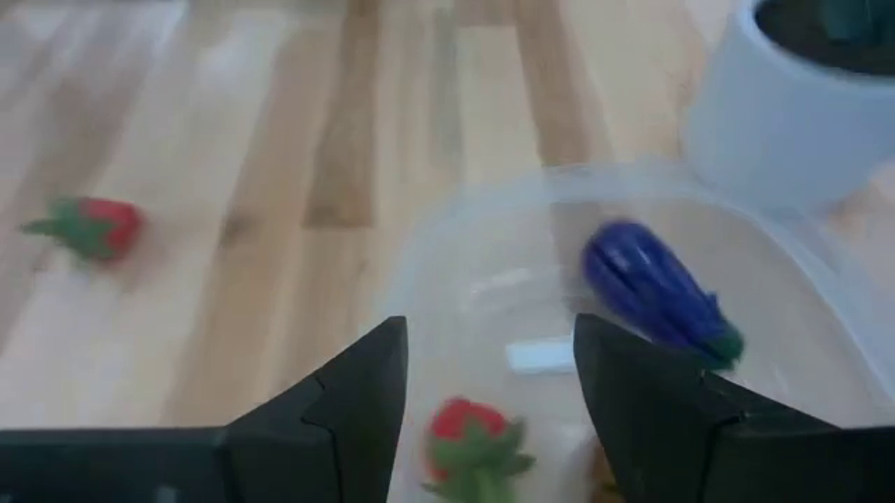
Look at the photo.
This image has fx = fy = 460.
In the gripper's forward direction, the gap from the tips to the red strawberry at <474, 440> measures 2.3 cm.
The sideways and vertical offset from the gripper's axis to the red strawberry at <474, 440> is 0.2 cm to the left and 5.5 cm down.
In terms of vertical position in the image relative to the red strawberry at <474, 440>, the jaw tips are further up.
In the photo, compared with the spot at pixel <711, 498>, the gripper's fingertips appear higher.
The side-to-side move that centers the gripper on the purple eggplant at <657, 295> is 6.9 cm to the right.
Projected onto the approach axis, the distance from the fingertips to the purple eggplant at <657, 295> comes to 6.1 cm.
